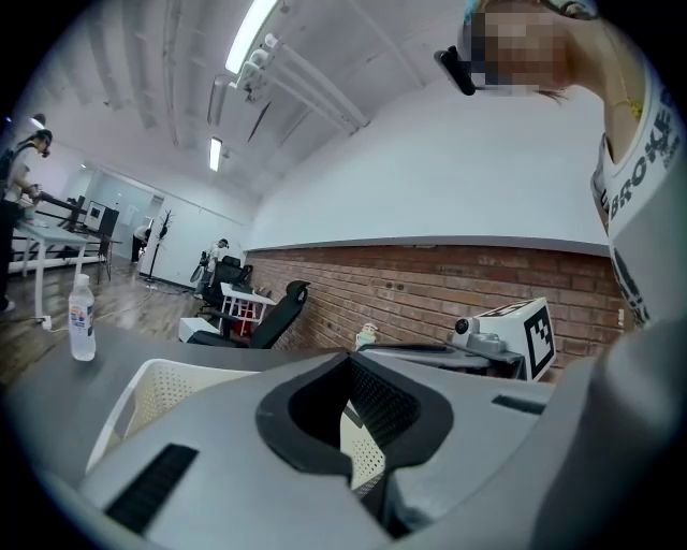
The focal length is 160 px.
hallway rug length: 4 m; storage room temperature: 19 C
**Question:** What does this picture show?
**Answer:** A fisheye view over a grey gripper shows a table with a basket and a bottle in a large room where several people are standing.

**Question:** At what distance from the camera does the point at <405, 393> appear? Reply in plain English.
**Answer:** Close to 62 mm.

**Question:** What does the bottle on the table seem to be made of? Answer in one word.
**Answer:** Plastic

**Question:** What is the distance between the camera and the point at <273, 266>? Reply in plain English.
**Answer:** Roughly 2268 mm.

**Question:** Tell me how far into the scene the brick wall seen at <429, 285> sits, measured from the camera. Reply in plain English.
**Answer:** That's 743 mm.

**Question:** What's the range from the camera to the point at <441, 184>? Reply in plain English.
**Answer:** Close to 676 mm.

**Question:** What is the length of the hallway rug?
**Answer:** 4 m

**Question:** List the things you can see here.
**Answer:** There is a gripper, a plastic bottle, a pale basket, office chairs, a box with a black-and-white marker, ceiling lights and several people.

